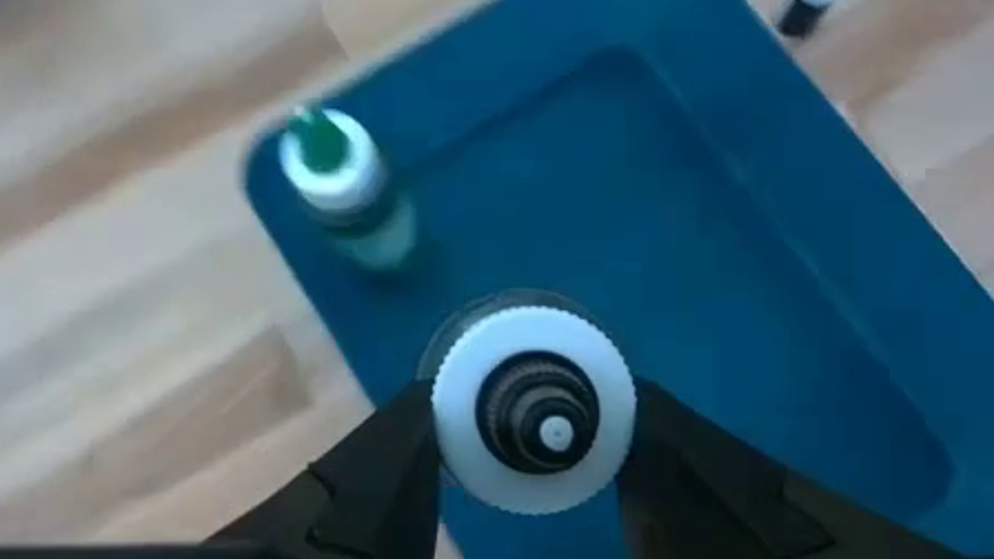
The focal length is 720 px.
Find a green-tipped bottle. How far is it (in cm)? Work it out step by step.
Position in the image: (333, 163)
Opposite edges: (310, 213), (384, 164)
Span in pixels = √((384 - 310)² + (213 - 164)²) = 89 px
Real span ≈ 2.8 cm
Depth = focal length · real span / span in pixels = 720 · 2.8 / 89 = 22.7 cm
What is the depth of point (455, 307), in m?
0.302
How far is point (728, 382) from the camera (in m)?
0.290
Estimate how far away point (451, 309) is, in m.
0.302
